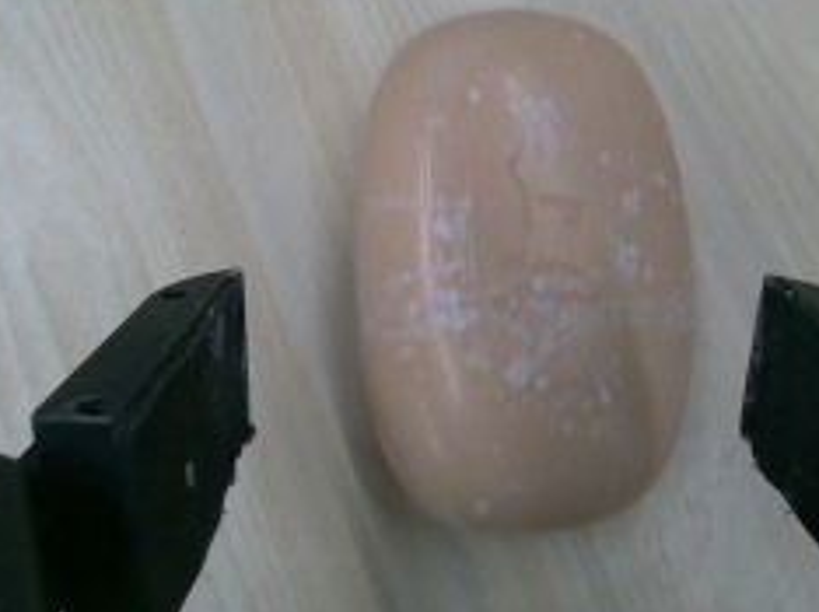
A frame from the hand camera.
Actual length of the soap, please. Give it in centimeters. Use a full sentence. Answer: Measured end to end, the soap is approximately 9.1 centimeters.
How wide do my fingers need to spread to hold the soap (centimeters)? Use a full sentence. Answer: The width across the soap works out to 5.8 centimeters.
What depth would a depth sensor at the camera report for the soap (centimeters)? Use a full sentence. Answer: From the lens, the soap is about 12.4 centimeters away.
